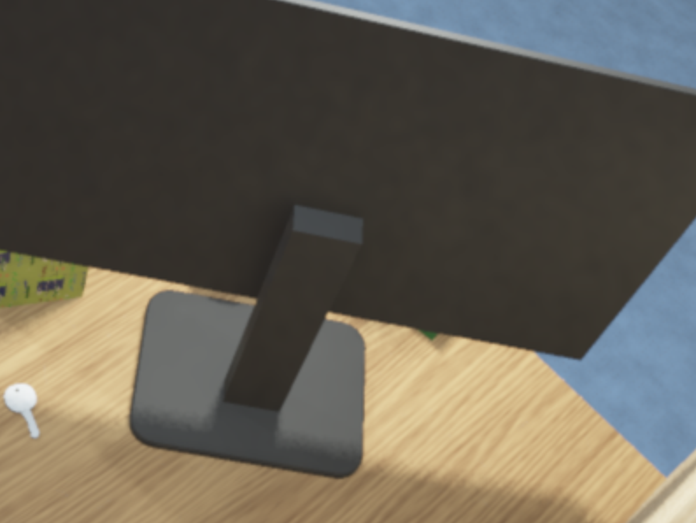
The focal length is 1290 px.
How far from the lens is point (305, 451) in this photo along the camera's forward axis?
47.02 inches

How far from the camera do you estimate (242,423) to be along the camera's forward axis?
1192mm

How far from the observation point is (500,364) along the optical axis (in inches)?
52.29

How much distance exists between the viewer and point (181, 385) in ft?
3.93

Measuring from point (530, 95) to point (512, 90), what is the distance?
0.01m

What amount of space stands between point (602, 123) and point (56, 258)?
46.0 centimetres

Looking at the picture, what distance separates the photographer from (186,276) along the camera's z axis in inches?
42.84

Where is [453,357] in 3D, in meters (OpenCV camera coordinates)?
(0.106, 0.096, 1.316)

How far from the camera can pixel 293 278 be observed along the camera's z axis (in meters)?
1.04

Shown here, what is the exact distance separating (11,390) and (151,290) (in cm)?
17.7

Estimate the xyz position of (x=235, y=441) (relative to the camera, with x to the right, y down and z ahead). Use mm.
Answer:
(-102, 163, 1180)

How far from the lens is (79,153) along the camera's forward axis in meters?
0.97

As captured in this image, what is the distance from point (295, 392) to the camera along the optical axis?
4.029 ft

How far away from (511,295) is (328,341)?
0.24 meters

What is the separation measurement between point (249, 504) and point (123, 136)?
0.38 m

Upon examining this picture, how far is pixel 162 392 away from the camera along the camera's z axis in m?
1.19

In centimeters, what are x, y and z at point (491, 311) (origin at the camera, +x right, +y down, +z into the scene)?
(12.3, 4.3, 111.5)
